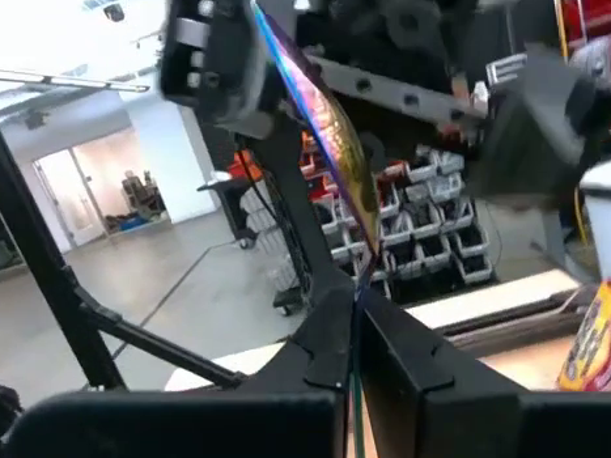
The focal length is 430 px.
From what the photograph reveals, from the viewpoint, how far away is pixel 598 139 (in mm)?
172

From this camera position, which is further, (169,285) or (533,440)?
(169,285)

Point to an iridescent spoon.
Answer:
[327,124]

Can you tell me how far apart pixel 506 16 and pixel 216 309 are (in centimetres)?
403.4

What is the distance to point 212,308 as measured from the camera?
330.8 centimetres

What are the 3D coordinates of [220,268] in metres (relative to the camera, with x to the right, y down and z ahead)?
(-0.854, 0.402, 4.253)

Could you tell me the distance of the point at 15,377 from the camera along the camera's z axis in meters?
3.05

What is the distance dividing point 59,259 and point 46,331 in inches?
151.40

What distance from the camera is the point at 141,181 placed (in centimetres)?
509.6

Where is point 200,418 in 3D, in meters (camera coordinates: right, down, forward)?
(-0.009, 0.015, 0.034)

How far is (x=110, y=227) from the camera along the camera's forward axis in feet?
16.70

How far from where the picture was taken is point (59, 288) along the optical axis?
591 mm

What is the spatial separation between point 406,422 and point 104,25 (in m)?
4.89

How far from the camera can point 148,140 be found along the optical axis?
5.04 metres

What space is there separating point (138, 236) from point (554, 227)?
456.8 centimetres

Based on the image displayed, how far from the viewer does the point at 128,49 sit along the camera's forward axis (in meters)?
4.56

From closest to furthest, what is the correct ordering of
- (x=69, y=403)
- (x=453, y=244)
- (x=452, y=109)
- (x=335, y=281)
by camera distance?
(x=69, y=403), (x=452, y=109), (x=335, y=281), (x=453, y=244)

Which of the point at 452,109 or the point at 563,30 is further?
the point at 563,30
